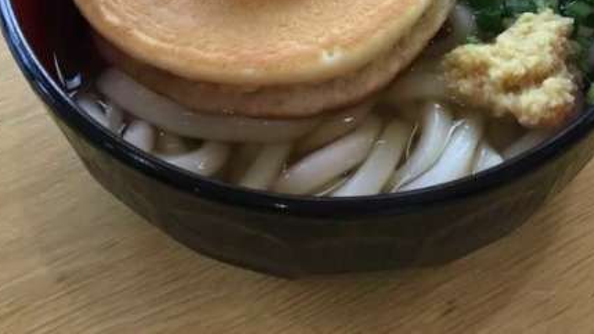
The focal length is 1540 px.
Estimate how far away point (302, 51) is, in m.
0.362
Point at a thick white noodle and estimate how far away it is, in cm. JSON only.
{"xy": [194, 121], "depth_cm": 38.0}
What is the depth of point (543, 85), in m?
0.372
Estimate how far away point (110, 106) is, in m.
0.391
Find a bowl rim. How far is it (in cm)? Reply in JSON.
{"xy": [310, 201], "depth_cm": 32.5}
